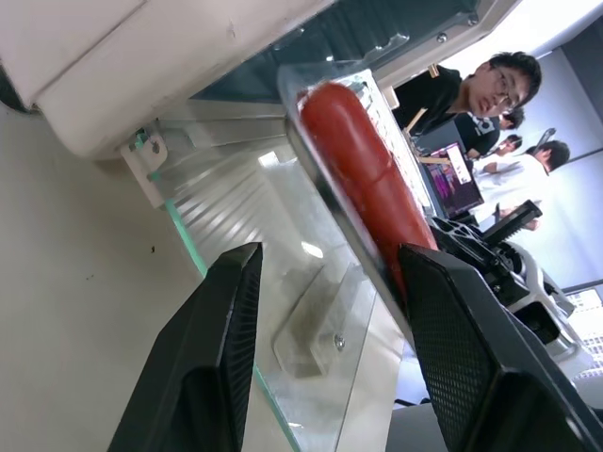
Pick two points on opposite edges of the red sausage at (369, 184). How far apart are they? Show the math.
Actual size: about 1.6 cm
Opposite edges: (349, 197), (397, 168)
Size in pixels = sqrt((397 - 349)^2 + (197 - 168)^2) = 56 px
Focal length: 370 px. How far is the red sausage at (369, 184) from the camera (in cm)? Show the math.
Distance from the camera = focal length * actual size / size in pixels = 370 * 1.6 / 56 = 10.6 cm
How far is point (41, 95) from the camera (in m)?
0.102
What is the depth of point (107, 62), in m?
0.093
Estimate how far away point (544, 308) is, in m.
0.236
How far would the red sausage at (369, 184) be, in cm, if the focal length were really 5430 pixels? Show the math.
Distance from the camera = focal length * actual size / size in pixels = 5430 * 1.6 / 56 = 155.1 cm
